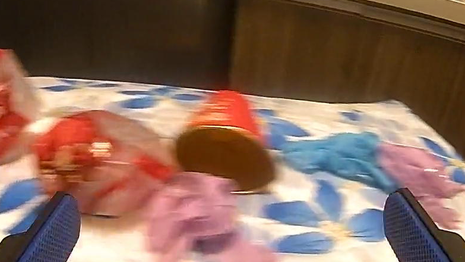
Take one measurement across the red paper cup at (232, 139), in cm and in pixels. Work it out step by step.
Real size: about 6.3 cm
Opposite edges: (188, 123), (268, 152)
Size in pixels = sqrt((268 - 188)^2 + (152 - 123)^2) = 85 px
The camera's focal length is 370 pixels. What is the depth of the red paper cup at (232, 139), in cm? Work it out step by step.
Depth = focal length * real size / size in pixels = 370 * 6.3 / 85 = 27.4 cm
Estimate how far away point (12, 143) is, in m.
0.266
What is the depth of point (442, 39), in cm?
76.3
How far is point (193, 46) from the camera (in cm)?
87.8
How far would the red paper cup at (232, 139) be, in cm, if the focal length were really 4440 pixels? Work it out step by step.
Depth = focal length * real size / size in pixels = 4440 * 6.3 / 85 = 329.1 cm
